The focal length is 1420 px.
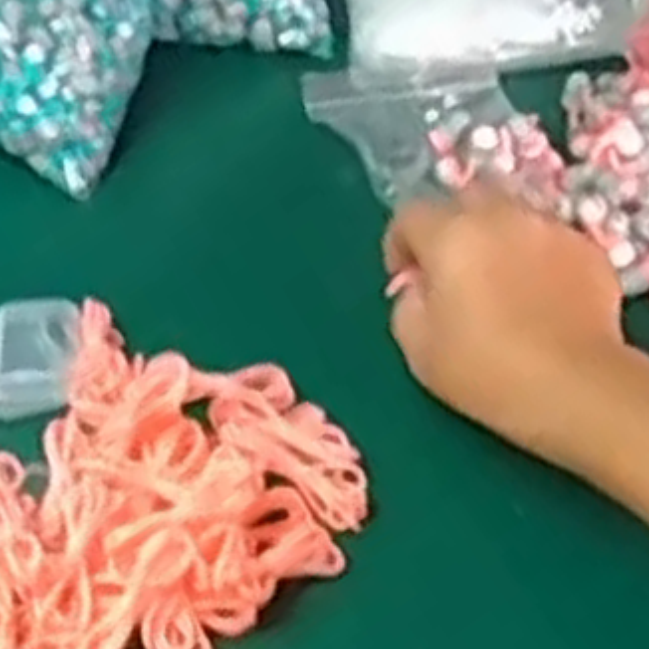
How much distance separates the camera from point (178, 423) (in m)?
0.520

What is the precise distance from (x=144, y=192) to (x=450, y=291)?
0.315 m

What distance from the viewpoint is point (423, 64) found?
72.8 cm

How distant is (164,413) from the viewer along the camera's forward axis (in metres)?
0.516

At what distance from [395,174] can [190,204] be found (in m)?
0.173

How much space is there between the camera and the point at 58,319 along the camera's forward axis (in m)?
0.576

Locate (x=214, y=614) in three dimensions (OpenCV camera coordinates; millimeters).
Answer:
(-37, 96, 465)

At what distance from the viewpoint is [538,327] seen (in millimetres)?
499

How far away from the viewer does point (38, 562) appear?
0.447 m

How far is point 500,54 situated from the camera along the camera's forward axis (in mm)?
727

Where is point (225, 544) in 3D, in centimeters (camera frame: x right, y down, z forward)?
(-3.2, 7.2, 46.0)

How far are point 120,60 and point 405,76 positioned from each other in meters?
0.144

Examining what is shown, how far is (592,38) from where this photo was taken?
2.417 ft

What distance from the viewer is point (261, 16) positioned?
747 mm

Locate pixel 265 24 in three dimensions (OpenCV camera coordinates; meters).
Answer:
(-0.031, -0.155, 0.750)
